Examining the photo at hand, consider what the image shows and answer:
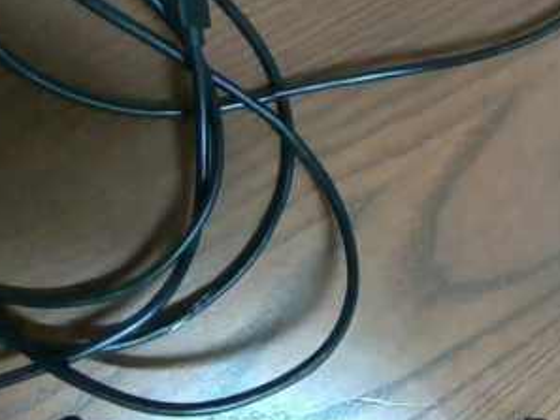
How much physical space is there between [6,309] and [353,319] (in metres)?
0.125

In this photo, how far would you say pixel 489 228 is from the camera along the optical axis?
0.258 meters

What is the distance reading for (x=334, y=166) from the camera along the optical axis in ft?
0.798

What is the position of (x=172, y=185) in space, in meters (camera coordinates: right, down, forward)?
(-0.039, -0.009, 0.227)

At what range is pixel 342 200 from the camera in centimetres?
24.3

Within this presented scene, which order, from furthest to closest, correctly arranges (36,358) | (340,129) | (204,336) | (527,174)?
(527,174) > (340,129) > (204,336) > (36,358)

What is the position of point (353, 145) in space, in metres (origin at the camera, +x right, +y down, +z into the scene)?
(0.030, -0.025, 0.246)

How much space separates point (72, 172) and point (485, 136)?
0.551 ft

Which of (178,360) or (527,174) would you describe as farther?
(527,174)

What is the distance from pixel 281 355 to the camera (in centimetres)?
23.1

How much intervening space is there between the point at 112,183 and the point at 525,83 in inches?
7.14

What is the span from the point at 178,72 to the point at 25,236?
80 millimetres

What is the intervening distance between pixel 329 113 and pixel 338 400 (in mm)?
113

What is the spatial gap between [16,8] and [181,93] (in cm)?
6.3

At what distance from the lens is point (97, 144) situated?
0.726 feet

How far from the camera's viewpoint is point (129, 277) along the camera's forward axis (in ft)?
0.721

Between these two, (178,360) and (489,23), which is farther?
(489,23)

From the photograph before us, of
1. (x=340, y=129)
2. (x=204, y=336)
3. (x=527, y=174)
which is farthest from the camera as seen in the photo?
(x=527, y=174)

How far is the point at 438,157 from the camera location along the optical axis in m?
0.255

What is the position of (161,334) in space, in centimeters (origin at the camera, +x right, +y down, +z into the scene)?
(-4.2, 4.5, 21.9)

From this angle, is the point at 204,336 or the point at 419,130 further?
the point at 419,130

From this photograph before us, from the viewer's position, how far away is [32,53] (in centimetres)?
21.9

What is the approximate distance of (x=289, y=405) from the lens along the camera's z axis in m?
0.230
